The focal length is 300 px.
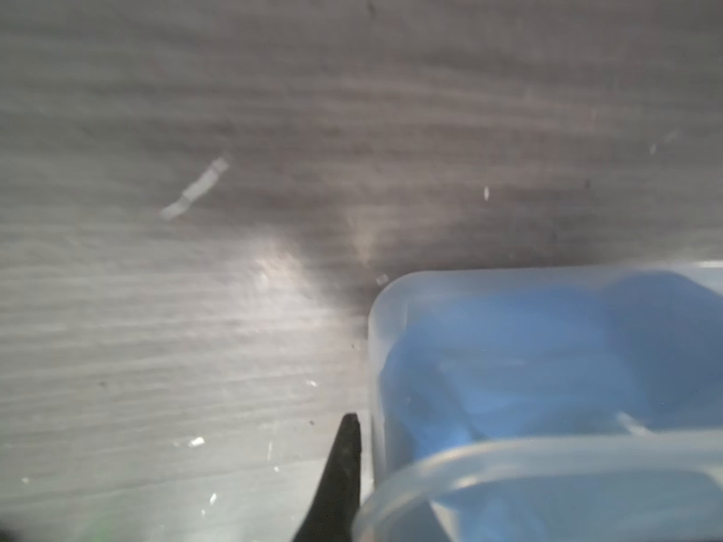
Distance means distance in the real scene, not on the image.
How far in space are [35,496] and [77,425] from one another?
57 millimetres

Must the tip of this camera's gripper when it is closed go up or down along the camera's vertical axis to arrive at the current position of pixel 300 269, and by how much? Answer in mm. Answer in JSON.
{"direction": "up", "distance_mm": 48}

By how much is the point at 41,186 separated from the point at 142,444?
4.27 inches

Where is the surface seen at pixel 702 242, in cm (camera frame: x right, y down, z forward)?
(13.8, -1.1, 12.1)

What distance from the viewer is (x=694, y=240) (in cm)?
11.9

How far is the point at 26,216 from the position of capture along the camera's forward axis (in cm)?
7.4

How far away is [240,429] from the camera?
138 millimetres

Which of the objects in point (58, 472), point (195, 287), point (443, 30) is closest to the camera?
point (443, 30)

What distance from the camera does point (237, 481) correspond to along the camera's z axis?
164 millimetres

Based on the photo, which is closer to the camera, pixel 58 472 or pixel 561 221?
pixel 561 221

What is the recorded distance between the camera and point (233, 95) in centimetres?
6.7

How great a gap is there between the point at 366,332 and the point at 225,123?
79mm

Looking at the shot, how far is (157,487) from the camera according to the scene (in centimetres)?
15.3

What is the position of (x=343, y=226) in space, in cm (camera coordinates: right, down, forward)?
(-0.5, -1.3, 9.0)

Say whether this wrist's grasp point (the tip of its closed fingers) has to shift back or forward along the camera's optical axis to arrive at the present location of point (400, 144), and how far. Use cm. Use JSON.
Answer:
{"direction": "back", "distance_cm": 1.8}

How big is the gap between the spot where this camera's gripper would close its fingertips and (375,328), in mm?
33

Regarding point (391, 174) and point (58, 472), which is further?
point (58, 472)

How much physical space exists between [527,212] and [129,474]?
0.648ft

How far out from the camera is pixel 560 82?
0.252 feet

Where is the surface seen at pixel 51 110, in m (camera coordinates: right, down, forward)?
(-0.065, -0.032, 0.063)

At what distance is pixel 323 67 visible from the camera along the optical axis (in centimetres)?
6.7

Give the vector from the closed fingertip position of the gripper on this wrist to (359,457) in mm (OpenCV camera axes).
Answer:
(-1, -2, -16)

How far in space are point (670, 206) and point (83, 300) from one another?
0.194m

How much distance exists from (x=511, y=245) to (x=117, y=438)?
170mm

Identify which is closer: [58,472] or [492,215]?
[492,215]

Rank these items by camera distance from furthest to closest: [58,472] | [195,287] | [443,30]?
1. [58,472]
2. [195,287]
3. [443,30]

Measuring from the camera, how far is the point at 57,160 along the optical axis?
0.068m
